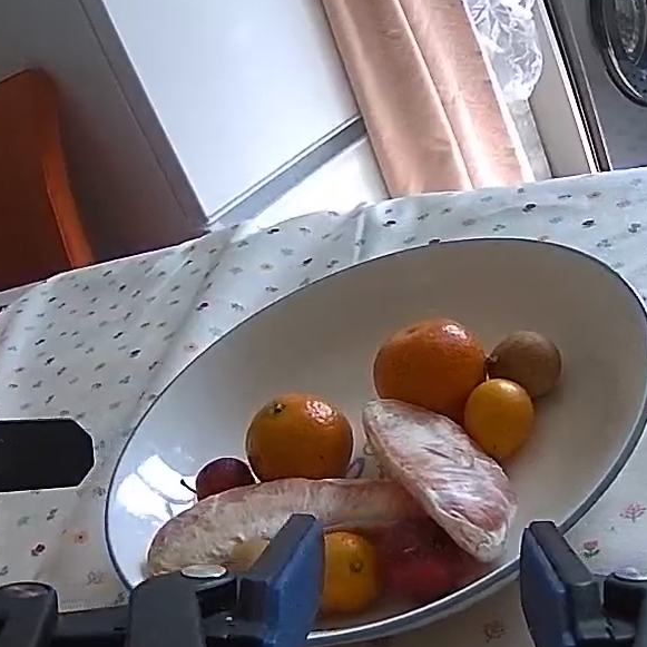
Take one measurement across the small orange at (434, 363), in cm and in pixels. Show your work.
Real size ≈ 4.0 cm
Edges: (381, 347), (482, 379)
Size in pixels = √((482 - 381)² + (379 - 347)²) = 106 px
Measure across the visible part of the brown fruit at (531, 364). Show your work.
Real size ≈ 2.6 cm
Edges: (495, 345), (558, 379)
Size in pixels = √((558 - 495)² + (379 - 345)²) = 72 px
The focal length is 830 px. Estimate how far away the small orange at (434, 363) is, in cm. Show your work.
Depth = focal length · real size / size in pixels = 830 · 4.0 / 106 = 31.3 cm
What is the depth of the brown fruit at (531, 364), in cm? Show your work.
Depth = focal length · real size / size in pixels = 830 · 2.6 / 72 = 30.0 cm
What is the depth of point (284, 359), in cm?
36.6
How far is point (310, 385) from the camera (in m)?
0.36
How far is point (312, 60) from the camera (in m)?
1.22
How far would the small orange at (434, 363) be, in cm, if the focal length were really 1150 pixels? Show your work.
Depth = focal length · real size / size in pixels = 1150 · 4.0 / 106 = 43.4 cm
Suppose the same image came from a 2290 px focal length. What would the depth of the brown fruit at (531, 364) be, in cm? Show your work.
Depth = focal length · real size / size in pixels = 2290 · 2.6 / 72 = 82.7 cm
